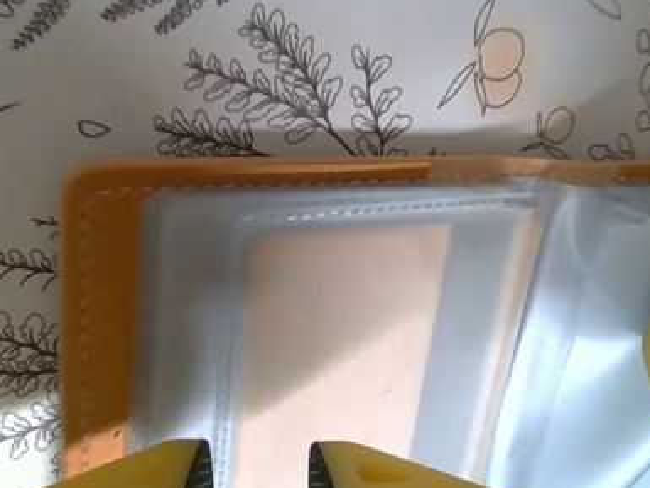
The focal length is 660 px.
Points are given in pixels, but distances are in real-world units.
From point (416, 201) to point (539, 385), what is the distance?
0.052 meters

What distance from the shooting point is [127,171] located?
90 millimetres

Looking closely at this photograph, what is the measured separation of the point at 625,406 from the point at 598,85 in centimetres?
6.9

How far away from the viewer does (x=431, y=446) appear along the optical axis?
0.131 meters

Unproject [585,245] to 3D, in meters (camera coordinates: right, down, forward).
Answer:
(0.048, 0.000, 0.130)

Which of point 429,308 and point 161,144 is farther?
point 429,308

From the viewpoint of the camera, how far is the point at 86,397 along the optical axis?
98 millimetres

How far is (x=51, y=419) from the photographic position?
0.101m

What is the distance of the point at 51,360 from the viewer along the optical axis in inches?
3.83

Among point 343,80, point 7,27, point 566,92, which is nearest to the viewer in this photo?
point 7,27

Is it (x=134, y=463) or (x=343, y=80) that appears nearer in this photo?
(x=134, y=463)

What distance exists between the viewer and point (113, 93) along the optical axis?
87mm

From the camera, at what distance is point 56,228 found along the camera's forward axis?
0.090 m

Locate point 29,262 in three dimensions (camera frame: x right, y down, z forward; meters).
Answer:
(-0.042, 0.003, 0.090)

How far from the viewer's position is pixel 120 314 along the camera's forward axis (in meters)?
0.095

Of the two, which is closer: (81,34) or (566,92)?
(81,34)

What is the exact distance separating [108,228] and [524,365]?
3.36 inches

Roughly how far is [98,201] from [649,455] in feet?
0.452

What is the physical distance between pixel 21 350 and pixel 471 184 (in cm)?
7.8

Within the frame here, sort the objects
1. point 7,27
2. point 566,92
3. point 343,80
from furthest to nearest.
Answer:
point 566,92 > point 343,80 > point 7,27

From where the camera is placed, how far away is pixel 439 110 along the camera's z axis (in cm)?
11.3

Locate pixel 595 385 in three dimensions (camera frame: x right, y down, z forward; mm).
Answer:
(55, 29, 144)

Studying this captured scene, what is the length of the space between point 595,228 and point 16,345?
104 mm
